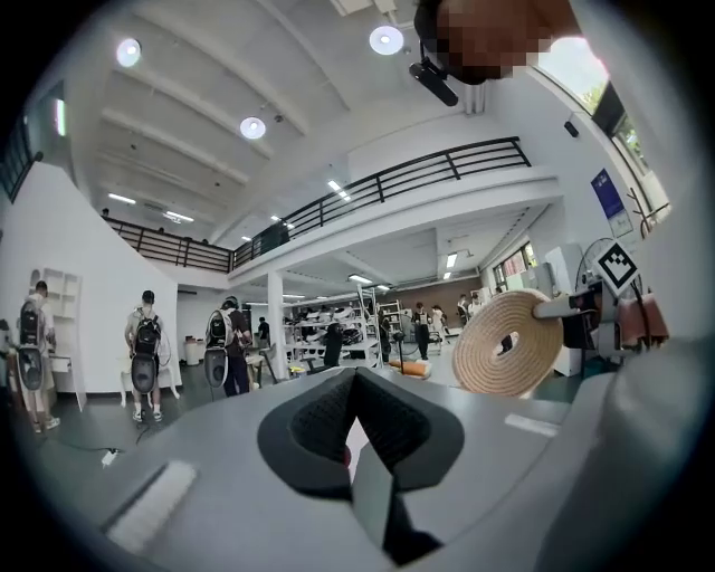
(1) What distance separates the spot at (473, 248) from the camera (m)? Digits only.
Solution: 4.09
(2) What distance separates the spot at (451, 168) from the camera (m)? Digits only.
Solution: 2.21
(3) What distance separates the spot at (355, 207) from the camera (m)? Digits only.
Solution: 2.92
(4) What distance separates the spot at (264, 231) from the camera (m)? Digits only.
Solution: 4.12
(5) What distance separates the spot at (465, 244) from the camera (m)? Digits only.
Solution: 3.76
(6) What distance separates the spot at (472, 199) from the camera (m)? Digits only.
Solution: 1.88
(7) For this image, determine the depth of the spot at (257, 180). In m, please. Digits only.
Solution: 4.70
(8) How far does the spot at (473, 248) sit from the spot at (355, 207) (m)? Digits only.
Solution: 3.47
